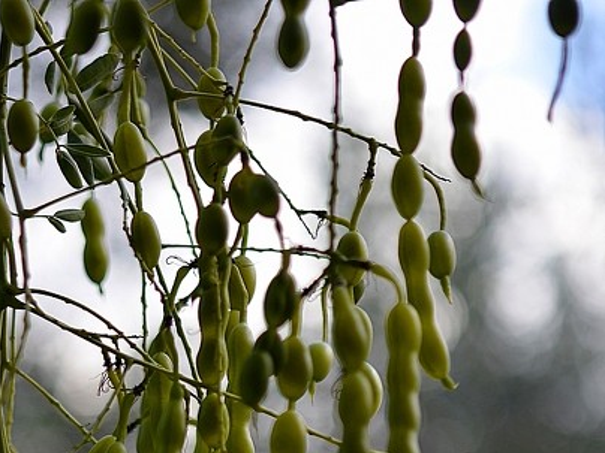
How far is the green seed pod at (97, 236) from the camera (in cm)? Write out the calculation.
Edges: (93, 198), (97, 286)
True size ≈ 2.2 cm
Size in pixels = √((97 − 93)² + (286 − 198)²) = 88 px
Focal length ≈ 5260 px
Distance = focal length × true size ÷ size in pixels = 5260 × 2.2 ÷ 88 = 131.5 cm
